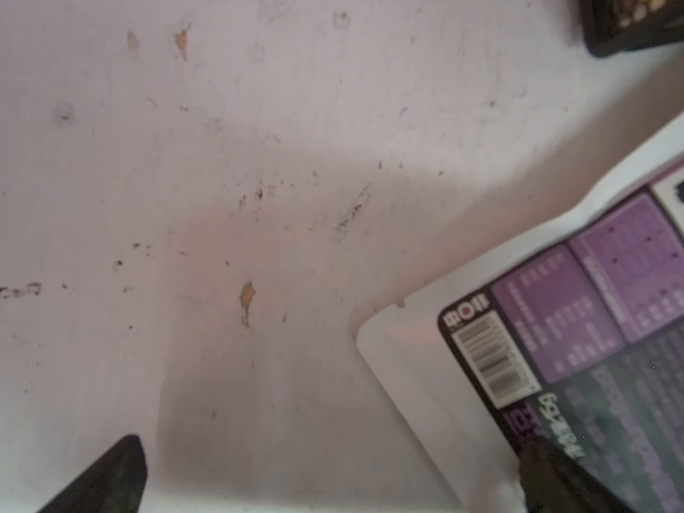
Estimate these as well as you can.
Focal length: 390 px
- Can you tell how far pixel <426, 6> is from the camera?
- 3.6 inches
- How far from the camera would you say pixel <358, 123> is?
- 3.7 inches
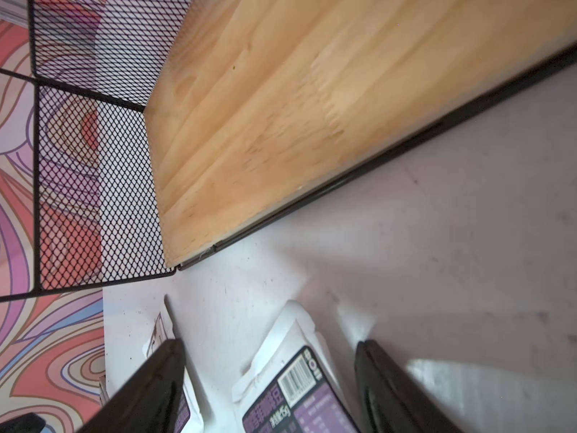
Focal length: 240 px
- Can you tell how far pixel <312, 33> is from the camera?
- 3.9 inches
- How far from the camera would you say pixel <558, 339> is?
- 2.6 inches
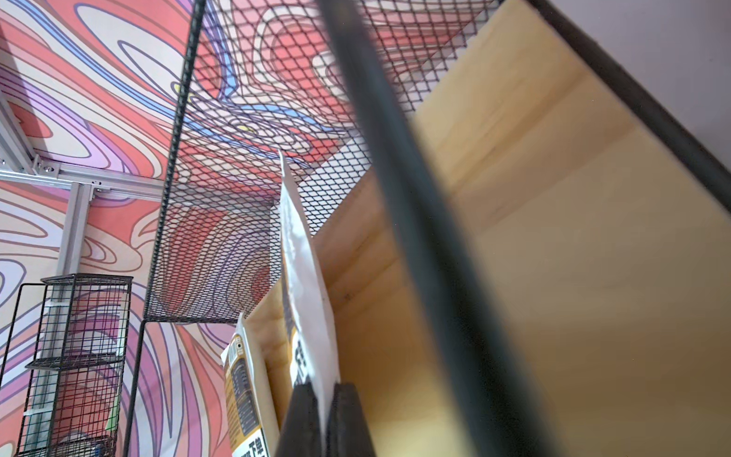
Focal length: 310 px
- Can you tell how far pixel <446, 422> is from the camera?
- 4.0 inches
- How far from the camera would you say pixel <520, 69> is?
- 3.7 inches
